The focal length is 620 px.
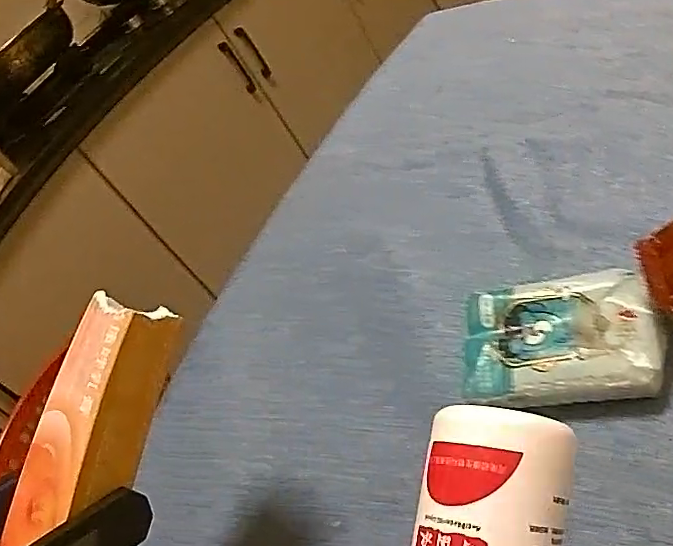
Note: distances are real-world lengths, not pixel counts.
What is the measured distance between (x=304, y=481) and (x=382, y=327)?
8.5 cm

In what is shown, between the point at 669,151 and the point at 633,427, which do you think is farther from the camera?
the point at 669,151

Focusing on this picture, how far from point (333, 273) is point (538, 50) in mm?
245

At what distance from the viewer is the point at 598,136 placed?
1.073 ft

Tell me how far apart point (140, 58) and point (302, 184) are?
2.386 feet

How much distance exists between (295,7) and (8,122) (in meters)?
0.64

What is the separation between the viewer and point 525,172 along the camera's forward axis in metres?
0.33

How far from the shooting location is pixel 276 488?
26.3 centimetres

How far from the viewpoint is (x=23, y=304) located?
2.799ft

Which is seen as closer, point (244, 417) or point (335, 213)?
point (244, 417)

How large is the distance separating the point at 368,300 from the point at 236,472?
10.9cm

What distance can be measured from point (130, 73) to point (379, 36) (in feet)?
2.44

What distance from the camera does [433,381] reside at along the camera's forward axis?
260mm

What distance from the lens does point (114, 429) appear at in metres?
0.17

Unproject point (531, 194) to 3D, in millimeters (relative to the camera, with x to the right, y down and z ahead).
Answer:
(101, -45, 317)

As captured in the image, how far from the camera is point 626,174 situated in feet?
0.96

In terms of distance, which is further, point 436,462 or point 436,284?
point 436,284

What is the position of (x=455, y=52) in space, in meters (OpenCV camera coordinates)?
(0.090, -0.190, 0.492)

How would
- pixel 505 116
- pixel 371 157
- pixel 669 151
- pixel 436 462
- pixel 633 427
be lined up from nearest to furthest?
pixel 436 462 < pixel 633 427 < pixel 669 151 < pixel 505 116 < pixel 371 157

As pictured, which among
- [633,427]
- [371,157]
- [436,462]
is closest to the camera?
[436,462]

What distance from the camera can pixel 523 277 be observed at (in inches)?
10.92

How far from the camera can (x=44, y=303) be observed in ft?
2.89

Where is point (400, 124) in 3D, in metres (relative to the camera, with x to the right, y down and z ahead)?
(0.042, -0.109, 0.437)
